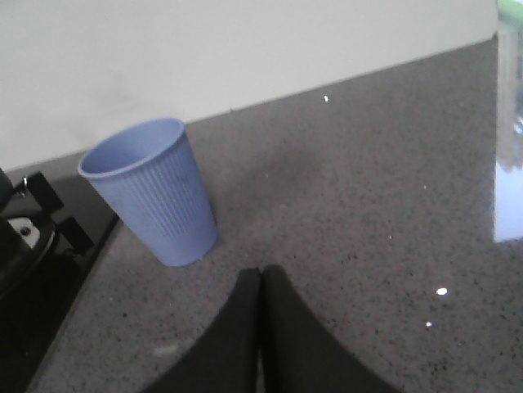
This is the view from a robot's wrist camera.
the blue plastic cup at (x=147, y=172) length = 12.0 centimeters.
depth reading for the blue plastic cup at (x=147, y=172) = 26.8 centimeters.
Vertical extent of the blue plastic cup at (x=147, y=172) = 10.6 centimeters.
